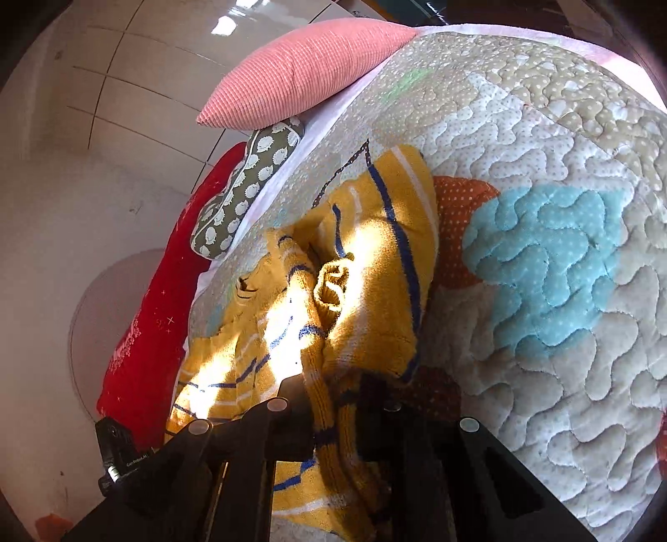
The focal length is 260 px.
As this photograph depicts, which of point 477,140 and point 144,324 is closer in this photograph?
point 477,140

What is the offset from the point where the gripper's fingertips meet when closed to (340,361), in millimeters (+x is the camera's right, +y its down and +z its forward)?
(4, -7, -30)

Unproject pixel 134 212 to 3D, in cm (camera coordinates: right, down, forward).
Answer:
(-162.8, -62.8, 161.9)

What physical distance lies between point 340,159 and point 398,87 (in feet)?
0.407

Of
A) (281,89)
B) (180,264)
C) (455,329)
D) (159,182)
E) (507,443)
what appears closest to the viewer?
(507,443)

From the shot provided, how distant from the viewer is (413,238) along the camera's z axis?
122mm

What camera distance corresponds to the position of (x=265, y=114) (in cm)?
34.8

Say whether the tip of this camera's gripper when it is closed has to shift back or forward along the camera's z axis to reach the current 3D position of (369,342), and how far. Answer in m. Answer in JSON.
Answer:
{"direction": "back", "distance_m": 0.029}

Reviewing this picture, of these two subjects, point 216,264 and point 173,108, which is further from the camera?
point 173,108

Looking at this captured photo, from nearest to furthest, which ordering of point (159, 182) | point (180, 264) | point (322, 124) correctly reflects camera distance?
point (322, 124) < point (180, 264) < point (159, 182)

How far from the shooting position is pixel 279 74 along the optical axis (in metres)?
0.289

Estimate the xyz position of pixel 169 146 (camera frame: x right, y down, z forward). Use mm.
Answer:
(-1372, -1214, 1644)

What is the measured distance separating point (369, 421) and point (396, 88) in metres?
0.336

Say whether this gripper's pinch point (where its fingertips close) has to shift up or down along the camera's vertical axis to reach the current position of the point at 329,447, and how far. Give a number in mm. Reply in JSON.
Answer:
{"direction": "down", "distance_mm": 22}

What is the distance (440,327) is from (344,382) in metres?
0.063

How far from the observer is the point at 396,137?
0.661 ft

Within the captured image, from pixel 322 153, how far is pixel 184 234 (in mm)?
657

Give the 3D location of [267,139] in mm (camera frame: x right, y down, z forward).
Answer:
(-133, -318, 473)

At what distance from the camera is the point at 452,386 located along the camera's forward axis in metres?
0.108

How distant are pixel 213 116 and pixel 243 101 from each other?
0.051 m

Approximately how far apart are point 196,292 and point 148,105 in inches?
75.21

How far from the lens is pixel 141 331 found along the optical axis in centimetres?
64.2

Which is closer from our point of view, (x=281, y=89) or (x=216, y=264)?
(x=281, y=89)

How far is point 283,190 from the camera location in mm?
427

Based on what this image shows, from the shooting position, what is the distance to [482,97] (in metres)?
0.128

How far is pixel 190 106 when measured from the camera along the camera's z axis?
4.631ft

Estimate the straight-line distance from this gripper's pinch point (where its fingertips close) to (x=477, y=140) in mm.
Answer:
169
